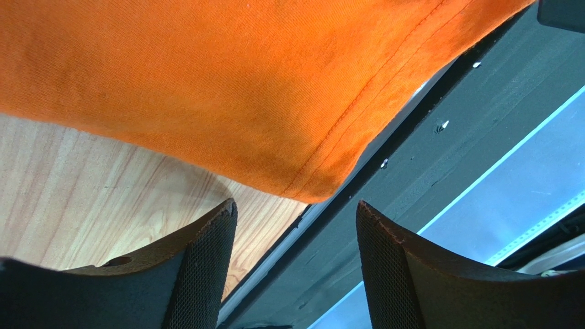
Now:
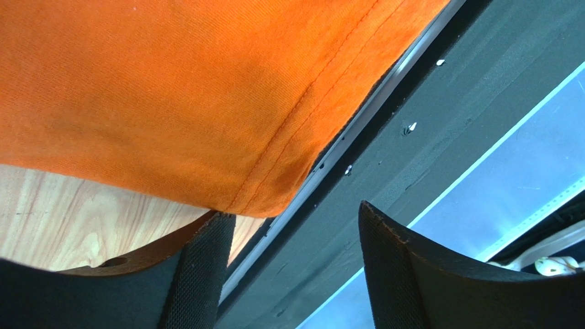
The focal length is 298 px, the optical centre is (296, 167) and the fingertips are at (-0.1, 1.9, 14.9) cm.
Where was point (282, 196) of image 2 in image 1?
[333, 182]
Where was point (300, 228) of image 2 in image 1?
[333, 218]
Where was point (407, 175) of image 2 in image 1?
[434, 171]
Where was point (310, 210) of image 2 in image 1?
[344, 201]
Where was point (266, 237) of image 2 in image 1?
[297, 229]
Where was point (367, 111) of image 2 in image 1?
[407, 108]
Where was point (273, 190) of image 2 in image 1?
[326, 176]
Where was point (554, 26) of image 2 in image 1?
[577, 37]
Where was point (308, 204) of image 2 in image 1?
[343, 196]
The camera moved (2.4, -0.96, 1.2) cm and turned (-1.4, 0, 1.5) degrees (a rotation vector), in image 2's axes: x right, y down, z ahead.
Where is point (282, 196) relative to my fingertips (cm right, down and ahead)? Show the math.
Match in image 1: (333, 182)
Lens distortion: small
With the camera's turn undone = (333, 182) rotated by (1.4, 0, -1.5) degrees = (333, 174)
Parallax in x = 333 - 282 = 51 px
Pixels from centre = 333 - 296 = 37 px
Depth = (focal length · move right - pixels from centre · move ahead) / parallax = (298 · 2.4 - 37 · 1.2) / 51 = (715.2 - 44.4) / 51 = 670.8 / 51 = 13.2 cm
Right of the camera = (x - centre x) · depth / focal length = (282 - 296) · 13.2 / 298 = -0.6 cm
Down from the camera = (y - centre y) · depth / focal length = (196 - 167) · 13.2 / 298 = 1.3 cm
Offset = (right, down, depth) - fingertips = (-0.6, 1.3, 13.2) - (-0.1, 1.9, 14.9) = (-0.5, -0.6, -1.7) cm
Between the fingers? maybe
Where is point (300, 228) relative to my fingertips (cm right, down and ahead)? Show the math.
Match in image 1: (333, 218)
Lens distortion: small
With the camera's turn undone = (333, 218) rotated by (1.4, 0, -1.5) degrees = (334, 210)
Parallax in x = 334 - 300 = 34 px
Pixels from centre = 334 - 296 = 38 px
Depth = (focal length · move right - pixels from centre · move ahead) / parallax = (298 · 2.4 - 38 · 1.2) / 34 = (715.2 - 45.6) / 34 = 669.6 / 34 = 19.7 cm
Right of the camera = (x - centre x) · depth / focal length = (300 - 296) · 19.7 / 298 = 0.3 cm
Down from the camera = (y - centre y) · depth / focal length = (228 - 167) · 19.7 / 298 = 4.0 cm
Offset = (right, down, depth) - fingertips = (0.3, 4.0, 19.7) - (-0.1, 1.9, 14.9) = (0.4, 2.1, 4.8) cm
Between the fingers? no
